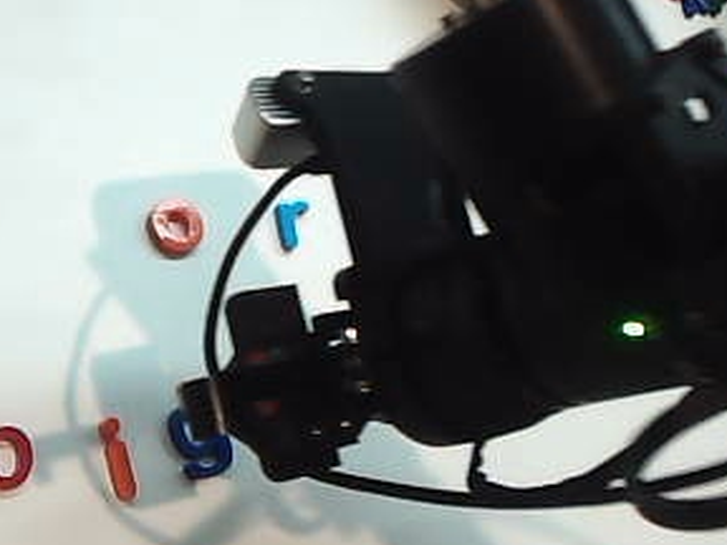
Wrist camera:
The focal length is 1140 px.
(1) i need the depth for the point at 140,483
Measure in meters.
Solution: Roughly 0.450 m.
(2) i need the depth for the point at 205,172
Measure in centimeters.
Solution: 51.6 cm.
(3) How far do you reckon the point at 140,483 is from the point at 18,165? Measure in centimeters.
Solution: About 14.0 cm, straight-line.
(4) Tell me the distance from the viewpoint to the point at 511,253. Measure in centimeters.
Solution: Depth: 29.2 cm.
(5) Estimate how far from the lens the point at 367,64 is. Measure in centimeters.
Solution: Approximately 58.8 cm.
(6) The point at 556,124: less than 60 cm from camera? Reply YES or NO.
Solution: YES
